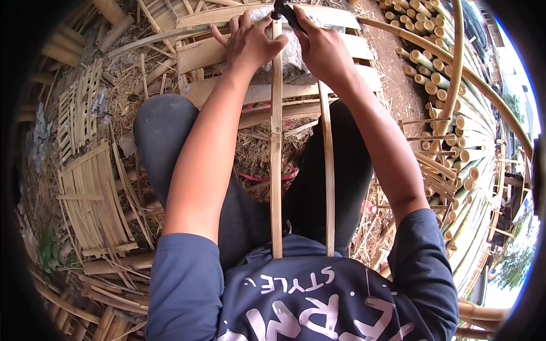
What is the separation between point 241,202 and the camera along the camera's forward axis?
1.176ft

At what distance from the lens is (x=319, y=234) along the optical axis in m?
0.383

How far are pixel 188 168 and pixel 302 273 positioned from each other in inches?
9.80

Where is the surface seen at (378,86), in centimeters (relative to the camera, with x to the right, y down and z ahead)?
(32.8, -29.1, 44.5)

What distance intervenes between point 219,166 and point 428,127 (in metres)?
1.592

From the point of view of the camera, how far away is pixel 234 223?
329 millimetres

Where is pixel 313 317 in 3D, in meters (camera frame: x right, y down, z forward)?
(0.044, 0.175, 0.160)

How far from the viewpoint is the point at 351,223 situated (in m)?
0.369

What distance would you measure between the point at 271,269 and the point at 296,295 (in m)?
0.072

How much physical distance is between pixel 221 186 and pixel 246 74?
176 millimetres

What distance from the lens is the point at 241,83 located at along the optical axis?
0.235 meters

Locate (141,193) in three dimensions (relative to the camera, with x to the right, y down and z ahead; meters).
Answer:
(-0.570, 0.074, 0.568)

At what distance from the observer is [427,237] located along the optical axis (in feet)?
0.540

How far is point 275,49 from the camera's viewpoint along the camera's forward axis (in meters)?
0.255

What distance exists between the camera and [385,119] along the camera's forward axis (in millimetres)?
216

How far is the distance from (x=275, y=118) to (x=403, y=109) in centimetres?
121.6

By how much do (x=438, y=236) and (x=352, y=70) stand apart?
0.924 feet

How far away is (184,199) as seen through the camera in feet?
0.618
